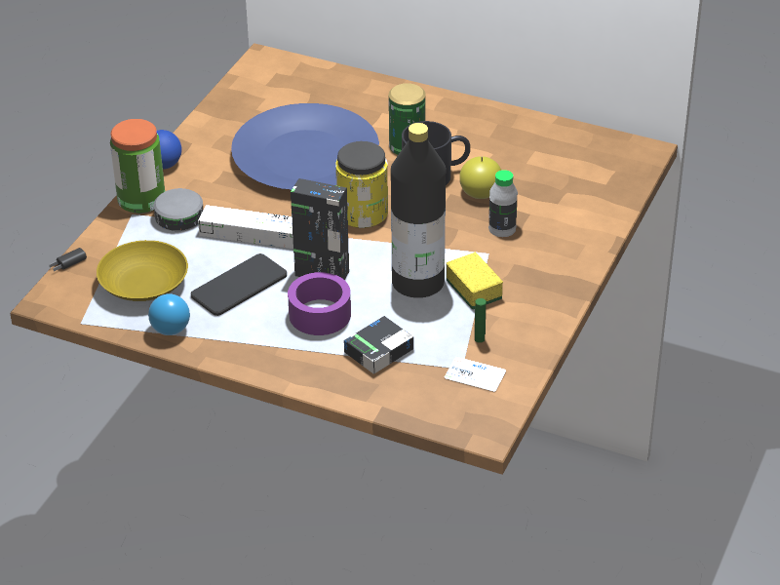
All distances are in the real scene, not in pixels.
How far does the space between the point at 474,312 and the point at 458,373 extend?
0.151 m

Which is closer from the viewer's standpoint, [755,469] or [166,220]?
[166,220]

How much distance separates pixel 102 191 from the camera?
467.4 cm

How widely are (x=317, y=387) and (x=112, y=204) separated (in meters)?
0.604

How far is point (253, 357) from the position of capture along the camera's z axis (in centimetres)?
298.7

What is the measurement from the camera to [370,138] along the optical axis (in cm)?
340.4

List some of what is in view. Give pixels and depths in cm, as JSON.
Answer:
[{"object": "ball", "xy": [169, 314], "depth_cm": 298.2}]

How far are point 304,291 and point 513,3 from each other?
704 millimetres

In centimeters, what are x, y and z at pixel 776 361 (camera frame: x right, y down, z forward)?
(86.2, 15.3, 417.6)

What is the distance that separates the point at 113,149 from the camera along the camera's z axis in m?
3.197

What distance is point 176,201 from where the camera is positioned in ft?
10.633

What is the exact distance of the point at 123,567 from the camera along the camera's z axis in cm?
373.0

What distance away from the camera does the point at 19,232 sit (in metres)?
4.552

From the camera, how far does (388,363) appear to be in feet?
9.730

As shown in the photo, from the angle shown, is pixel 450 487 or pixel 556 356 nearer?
pixel 556 356

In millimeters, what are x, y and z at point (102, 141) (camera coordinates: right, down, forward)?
(-742, -389, 4836)

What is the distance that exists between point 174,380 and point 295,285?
3.821 ft

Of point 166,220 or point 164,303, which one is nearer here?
point 164,303
